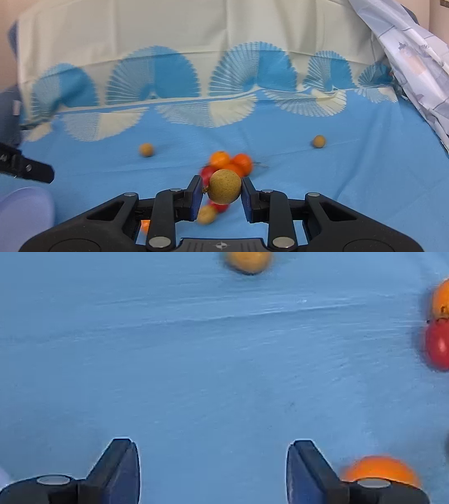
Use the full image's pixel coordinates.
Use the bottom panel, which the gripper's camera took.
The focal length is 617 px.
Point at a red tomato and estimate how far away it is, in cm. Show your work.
Pixel: (446, 343)
Edges: (447, 318), (447, 370)
Apparent size = 370 - 318 = 52 px
Real size: about 3.3 cm
Distance from the camera = focal length * real size / apparent size = 617 * 3.3 / 52 = 39.2 cm
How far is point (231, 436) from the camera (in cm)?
32.6
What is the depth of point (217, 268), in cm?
40.0
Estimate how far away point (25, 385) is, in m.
0.33
